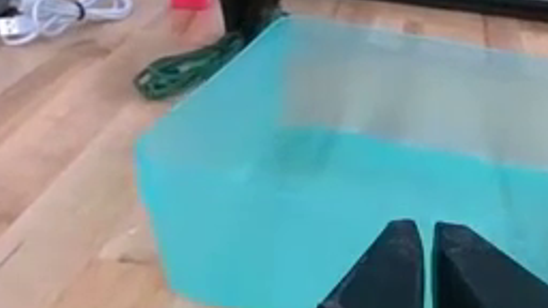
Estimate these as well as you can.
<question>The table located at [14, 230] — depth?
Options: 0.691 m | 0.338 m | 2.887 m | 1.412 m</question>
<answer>0.338 m</answer>
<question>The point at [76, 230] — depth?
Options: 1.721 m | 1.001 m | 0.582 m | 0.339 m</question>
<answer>0.339 m</answer>
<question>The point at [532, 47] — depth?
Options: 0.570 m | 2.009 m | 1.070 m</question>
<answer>0.570 m</answer>
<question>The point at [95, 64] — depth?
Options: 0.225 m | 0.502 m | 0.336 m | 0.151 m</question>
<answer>0.502 m</answer>
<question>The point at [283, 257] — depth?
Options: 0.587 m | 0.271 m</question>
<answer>0.271 m</answer>
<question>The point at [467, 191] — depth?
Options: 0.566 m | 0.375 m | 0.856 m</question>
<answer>0.375 m</answer>
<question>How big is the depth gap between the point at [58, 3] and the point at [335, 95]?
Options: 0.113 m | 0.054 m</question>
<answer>0.113 m</answer>
